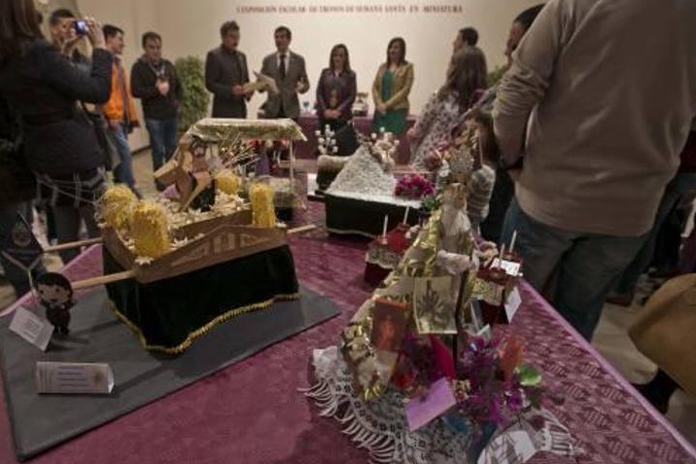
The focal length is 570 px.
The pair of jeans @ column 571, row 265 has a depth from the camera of 200 cm.
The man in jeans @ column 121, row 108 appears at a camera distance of 478 cm.
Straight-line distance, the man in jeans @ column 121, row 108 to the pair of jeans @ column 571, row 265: 383 cm.
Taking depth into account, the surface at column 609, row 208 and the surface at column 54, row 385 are 169 cm apart.
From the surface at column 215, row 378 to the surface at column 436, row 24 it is 652 cm.
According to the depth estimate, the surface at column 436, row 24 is 701 cm from the camera.
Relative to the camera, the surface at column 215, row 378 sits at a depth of 151 cm.
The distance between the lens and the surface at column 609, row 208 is 178 cm.
